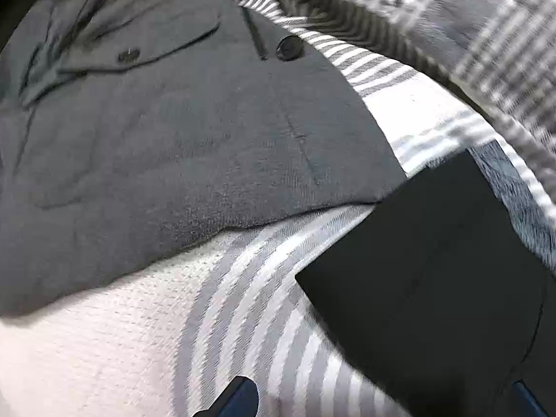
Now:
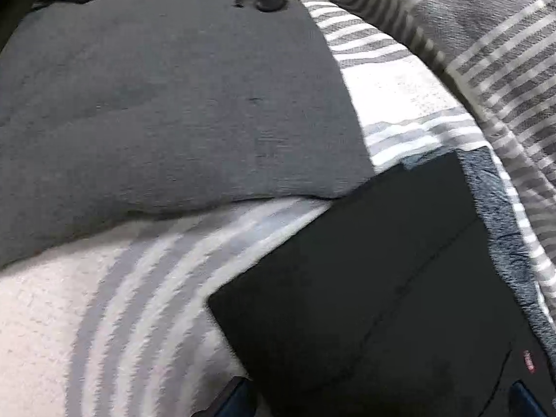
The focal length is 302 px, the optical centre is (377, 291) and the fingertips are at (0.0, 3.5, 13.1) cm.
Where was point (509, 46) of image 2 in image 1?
[494, 47]
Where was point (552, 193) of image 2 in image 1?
out of view
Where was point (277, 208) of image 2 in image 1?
[335, 214]
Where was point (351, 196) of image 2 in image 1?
[389, 198]
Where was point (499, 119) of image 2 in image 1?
[505, 113]
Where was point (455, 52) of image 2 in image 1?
[453, 63]
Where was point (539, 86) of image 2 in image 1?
[528, 75]
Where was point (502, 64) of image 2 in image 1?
[493, 64]
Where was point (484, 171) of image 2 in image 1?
[495, 160]
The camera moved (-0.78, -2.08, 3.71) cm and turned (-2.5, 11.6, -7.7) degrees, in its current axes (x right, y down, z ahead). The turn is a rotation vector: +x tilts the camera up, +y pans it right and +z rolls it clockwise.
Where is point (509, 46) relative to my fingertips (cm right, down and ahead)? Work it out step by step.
Match in image 1: (494, 47)
Lens distortion: too large to triangulate
Depth ~ 15.4 cm
Right of the camera ~ 9.9 cm
Down from the camera ~ -18.3 cm
Offset = (right, down, depth) - fingertips = (9.9, -18.3, 15.4) - (0.0, 3.5, 13.1) = (9.9, -21.8, 2.3) cm
Would the fingertips close on that exact spot? no
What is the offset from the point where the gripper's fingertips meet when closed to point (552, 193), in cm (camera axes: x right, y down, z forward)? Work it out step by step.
Match in image 1: out of view, so can't triangulate
Depth ~ 22.0 cm
Right of the camera ~ 15.2 cm
Down from the camera ~ -8.4 cm
Offset = (right, down, depth) - fingertips = (15.2, -8.4, 22.0) - (0.0, 3.5, 13.1) = (15.2, -11.9, 8.9) cm
Would the fingertips close on that exact spot? no
